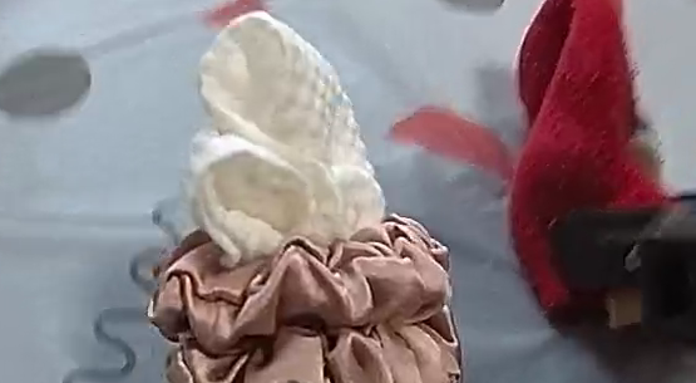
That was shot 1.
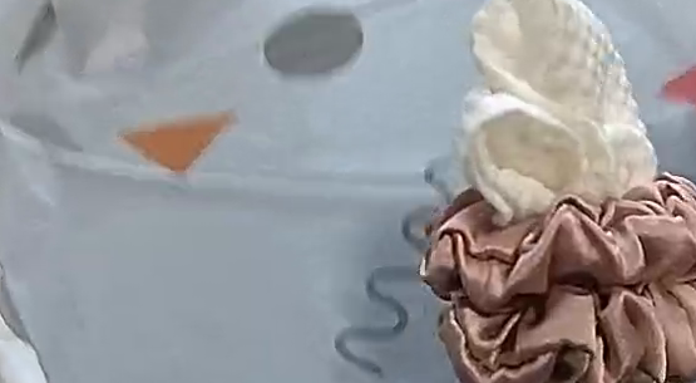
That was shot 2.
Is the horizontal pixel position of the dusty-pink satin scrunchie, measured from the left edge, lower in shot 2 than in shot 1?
no
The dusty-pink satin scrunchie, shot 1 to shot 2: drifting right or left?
right
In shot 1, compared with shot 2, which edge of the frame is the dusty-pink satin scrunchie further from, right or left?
right
